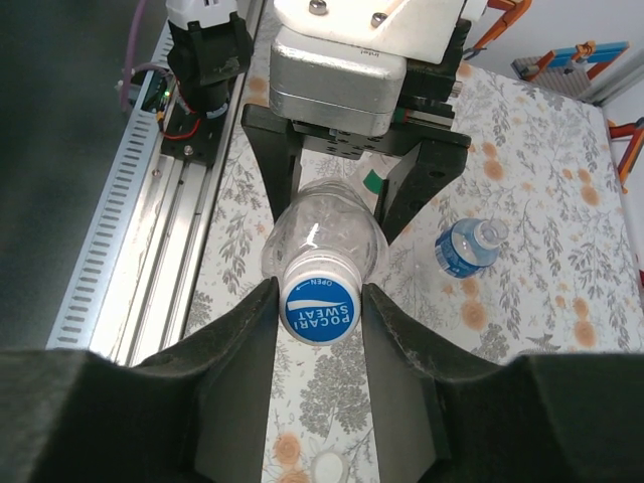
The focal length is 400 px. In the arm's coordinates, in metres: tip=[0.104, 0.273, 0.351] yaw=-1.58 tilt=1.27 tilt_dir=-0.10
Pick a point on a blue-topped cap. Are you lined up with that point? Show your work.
Blue-topped cap: pixel (320, 307)
Going straight down, the gripper lands at: (319, 290)
Offset right in the picture: about -0.001 m
Offset up in the picture: about -0.008 m
Picture right, in the arm's axes = (cos(yaw), sin(yaw)) = (cos(-1.58), sin(-1.58)) = (-0.009, -1.000)
Picture up, in the arm's axes = (-sin(yaw), cos(yaw)) = (1.000, -0.009)
Move = offset right * picture right + offset up * picture up = -0.001 * (-0.009, -1.000) + (-0.008) * (1.000, -0.009) = (-0.008, 0.001) m
New position = tip + move = (0.104, 0.273) + (-0.008, 0.001) = (0.096, 0.274) m
Length of the move = sqrt((-0.008)^2 + 0.001^2) = 0.008 m
Lined up (within 0.02 m)? 0.008 < 0.02, so yes
